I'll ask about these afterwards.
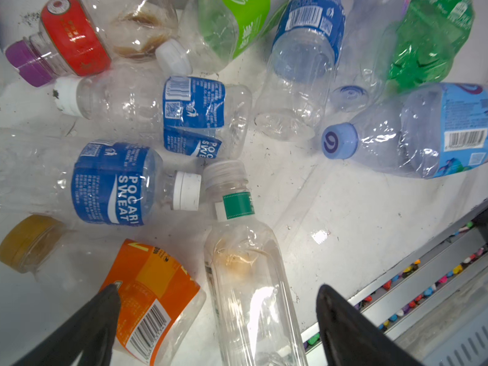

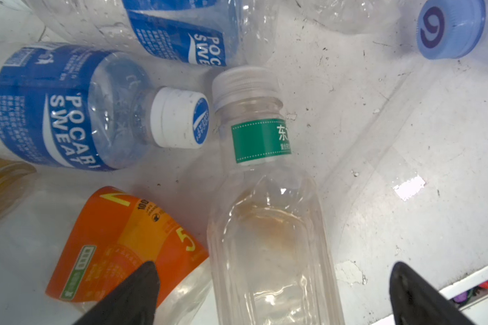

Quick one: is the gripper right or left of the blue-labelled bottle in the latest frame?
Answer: right
